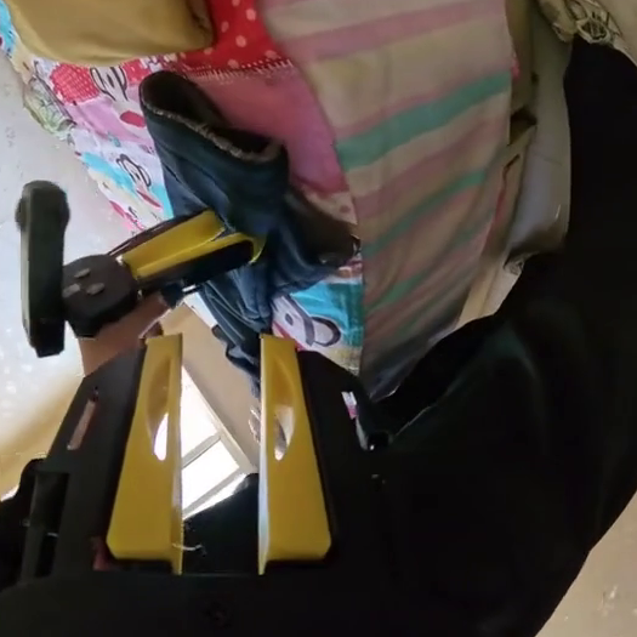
(1) Of the two, the surface at x=308, y=529 and the surface at x=38, y=593, which is closest to the camera?
a. the surface at x=308, y=529
b. the surface at x=38, y=593
Solution: b
(2) State how much farther from the camera the surface at x=329, y=519 is than the surface at x=220, y=592. No need to be exact.
Solution: 2 cm
(3) What is the Euclidean distance between the surface at x=41, y=592 and the surface at x=273, y=615?
a. 7 cm
b. 4 cm
Solution: b
(4) how far is it the surface at x=38, y=593 to the surface at x=329, y=519
a. 12 cm
b. 25 cm
c. 53 cm
d. 6 cm
Solution: d
